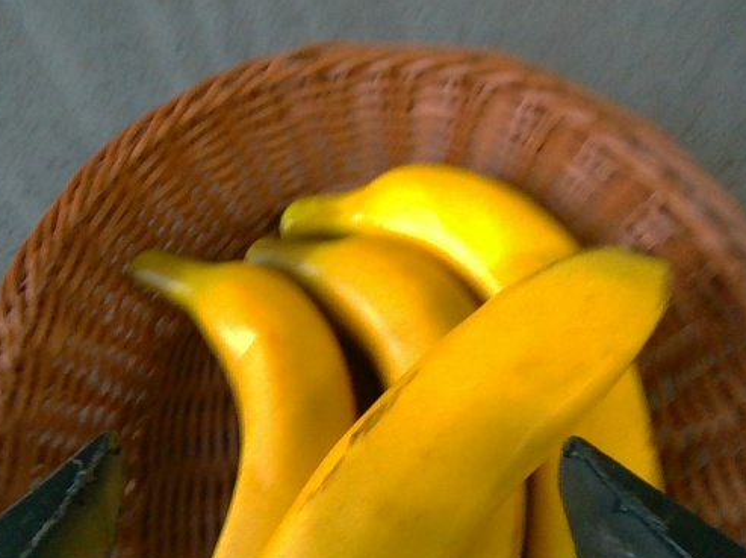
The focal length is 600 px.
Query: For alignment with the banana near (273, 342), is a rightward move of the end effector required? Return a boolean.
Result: False
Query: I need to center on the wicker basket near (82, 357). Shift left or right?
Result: Left
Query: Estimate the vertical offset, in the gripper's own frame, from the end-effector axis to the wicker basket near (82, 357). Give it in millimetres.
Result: Down: 54 millimetres
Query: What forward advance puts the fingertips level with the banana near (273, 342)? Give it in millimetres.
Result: 84 millimetres
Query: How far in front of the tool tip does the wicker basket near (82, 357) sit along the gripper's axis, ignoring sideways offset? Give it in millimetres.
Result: 109 millimetres
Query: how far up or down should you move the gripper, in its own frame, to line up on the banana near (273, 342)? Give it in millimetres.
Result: Down: 31 millimetres
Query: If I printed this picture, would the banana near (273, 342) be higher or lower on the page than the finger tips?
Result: Higher
